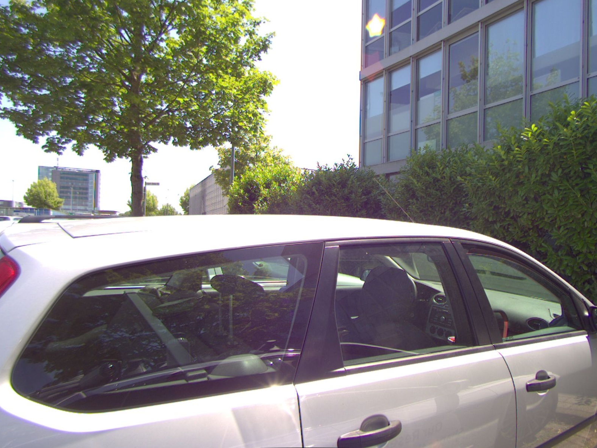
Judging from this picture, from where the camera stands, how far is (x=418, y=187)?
7.20 m

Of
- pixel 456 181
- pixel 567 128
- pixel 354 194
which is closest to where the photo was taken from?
pixel 567 128

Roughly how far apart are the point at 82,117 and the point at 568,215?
30.2 feet

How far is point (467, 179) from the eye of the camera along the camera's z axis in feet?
19.1

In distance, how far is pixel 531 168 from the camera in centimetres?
491

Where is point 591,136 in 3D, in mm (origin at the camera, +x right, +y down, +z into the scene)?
(3612, -1036, 4434)

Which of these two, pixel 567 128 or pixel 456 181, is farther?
pixel 456 181

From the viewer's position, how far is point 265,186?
13.2 m

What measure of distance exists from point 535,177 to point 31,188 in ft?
291

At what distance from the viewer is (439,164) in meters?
6.89

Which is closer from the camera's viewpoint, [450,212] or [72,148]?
[450,212]

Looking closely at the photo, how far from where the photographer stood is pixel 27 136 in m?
9.71

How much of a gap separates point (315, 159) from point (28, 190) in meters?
83.0

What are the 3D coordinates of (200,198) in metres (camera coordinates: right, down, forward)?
(-16.52, -4.12, 62.47)

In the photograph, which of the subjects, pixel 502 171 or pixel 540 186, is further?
pixel 502 171

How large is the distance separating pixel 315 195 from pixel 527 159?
4997 mm

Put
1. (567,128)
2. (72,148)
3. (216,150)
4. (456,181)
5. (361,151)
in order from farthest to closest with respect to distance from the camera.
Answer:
1. (216,150)
2. (361,151)
3. (72,148)
4. (456,181)
5. (567,128)

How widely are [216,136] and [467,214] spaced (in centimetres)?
638

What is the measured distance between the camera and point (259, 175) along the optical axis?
13.1 metres

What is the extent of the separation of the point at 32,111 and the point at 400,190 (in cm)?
900

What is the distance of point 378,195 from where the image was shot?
8074mm

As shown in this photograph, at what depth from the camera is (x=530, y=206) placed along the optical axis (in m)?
4.88

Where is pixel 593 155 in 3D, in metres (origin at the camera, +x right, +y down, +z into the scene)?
(3.66, -0.81, 4.46)
